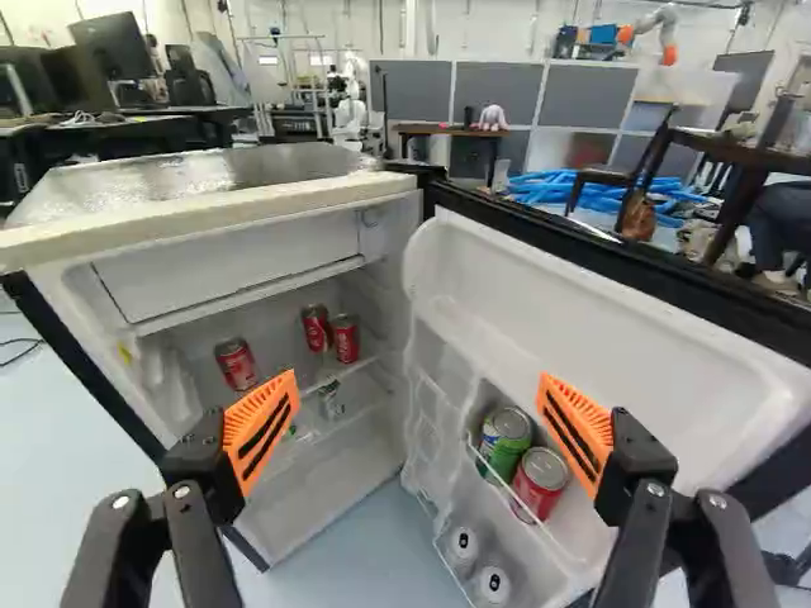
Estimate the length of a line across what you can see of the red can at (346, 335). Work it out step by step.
Physical size: about 11.3 cm
Edge pixels: (343, 314), (350, 363)
Apparent size = sqrt((350 - 343)^2 + (363 - 314)^2) = 49 px
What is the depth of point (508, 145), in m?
3.21
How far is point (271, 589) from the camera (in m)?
0.65
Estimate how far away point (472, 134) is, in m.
2.81
